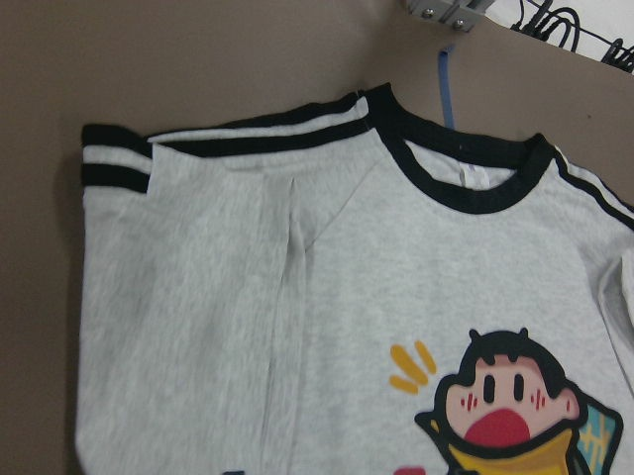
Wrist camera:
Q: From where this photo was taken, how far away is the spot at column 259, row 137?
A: 0.289 m.
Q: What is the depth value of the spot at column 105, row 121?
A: 0.258 m.
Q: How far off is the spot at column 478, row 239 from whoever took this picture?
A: 0.344 m.
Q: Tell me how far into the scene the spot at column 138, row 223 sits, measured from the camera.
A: 0.243 m.
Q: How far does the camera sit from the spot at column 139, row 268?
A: 0.239 m.
